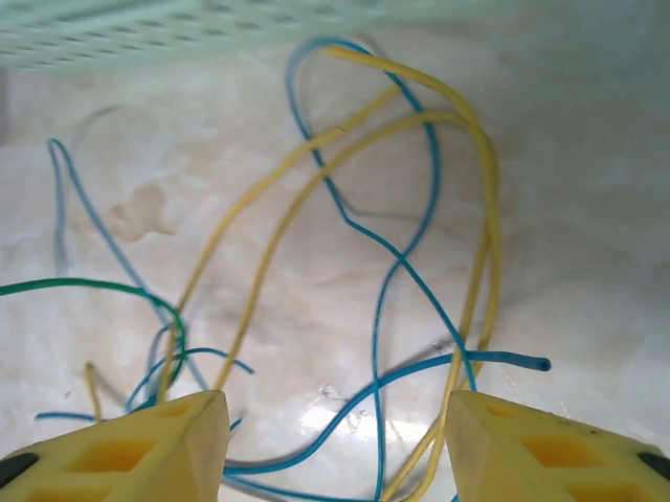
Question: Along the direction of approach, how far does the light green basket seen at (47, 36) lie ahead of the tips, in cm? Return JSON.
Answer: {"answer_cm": 10.2}

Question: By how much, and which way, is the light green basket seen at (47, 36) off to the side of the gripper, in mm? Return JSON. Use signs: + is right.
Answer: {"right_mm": -106}

